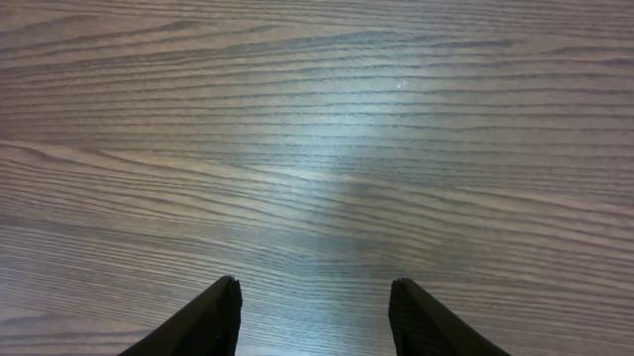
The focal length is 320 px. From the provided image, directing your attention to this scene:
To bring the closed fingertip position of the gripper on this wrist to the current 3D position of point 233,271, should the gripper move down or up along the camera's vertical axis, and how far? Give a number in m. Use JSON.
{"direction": "down", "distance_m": 0.050}

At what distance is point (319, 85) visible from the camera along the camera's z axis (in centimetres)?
26.7

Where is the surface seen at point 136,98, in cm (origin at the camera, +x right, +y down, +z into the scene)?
(-15.9, -7.0, 28.5)

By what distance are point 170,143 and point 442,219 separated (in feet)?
0.797

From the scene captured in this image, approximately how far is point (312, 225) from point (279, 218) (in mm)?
29

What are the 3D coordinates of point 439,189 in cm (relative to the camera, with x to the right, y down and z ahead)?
(10.3, 1.0, 26.3)

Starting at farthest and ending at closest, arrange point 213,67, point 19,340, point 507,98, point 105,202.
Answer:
point 19,340
point 105,202
point 213,67
point 507,98

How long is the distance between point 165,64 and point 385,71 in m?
0.190

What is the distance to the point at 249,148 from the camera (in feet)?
0.911

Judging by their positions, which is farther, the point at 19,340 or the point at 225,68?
the point at 19,340

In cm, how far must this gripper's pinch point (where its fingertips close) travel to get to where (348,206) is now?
18.0

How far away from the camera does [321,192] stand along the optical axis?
27.4 cm

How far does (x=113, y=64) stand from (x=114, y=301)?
8.67 inches

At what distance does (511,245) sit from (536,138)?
8.8cm

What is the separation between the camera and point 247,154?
27.8cm

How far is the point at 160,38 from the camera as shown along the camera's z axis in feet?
0.915

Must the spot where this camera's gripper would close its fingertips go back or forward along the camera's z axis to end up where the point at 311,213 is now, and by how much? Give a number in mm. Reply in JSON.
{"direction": "forward", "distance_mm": 181}

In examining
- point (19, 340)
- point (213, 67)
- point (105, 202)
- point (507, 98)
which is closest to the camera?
point (507, 98)

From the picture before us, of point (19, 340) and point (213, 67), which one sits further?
point (19, 340)

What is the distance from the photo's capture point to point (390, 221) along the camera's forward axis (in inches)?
10.61

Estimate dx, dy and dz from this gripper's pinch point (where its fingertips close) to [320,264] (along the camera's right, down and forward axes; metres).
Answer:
(0.006, 0.041, 0.184)

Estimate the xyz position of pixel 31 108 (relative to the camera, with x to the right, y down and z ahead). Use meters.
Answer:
(-0.264, -0.064, 0.297)

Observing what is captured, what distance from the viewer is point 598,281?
255 mm

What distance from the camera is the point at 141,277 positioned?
298 millimetres

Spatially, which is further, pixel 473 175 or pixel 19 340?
pixel 19 340

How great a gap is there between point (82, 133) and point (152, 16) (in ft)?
0.410

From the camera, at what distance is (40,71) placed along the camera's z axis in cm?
29.4
